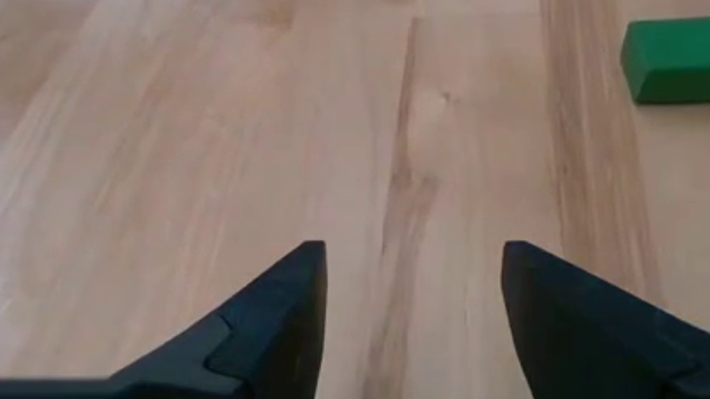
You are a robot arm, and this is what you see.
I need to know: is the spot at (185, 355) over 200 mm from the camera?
No.

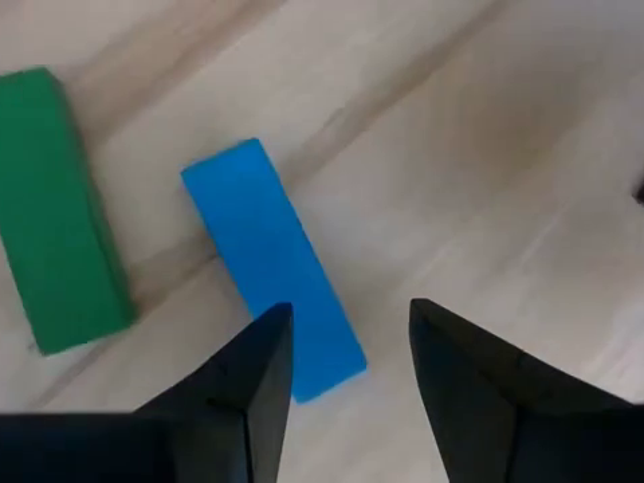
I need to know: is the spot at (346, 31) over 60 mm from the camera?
Yes.

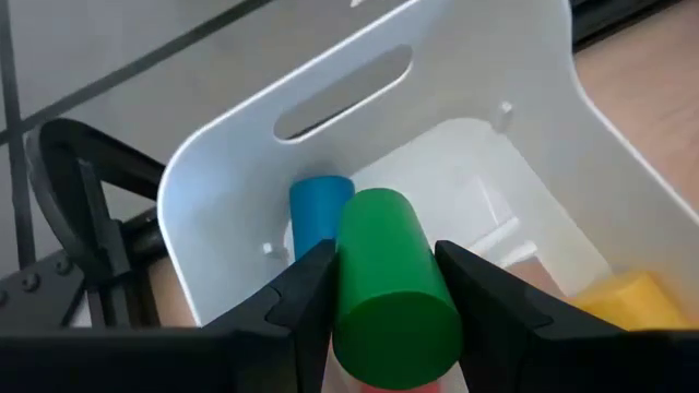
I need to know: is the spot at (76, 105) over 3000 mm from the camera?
No.

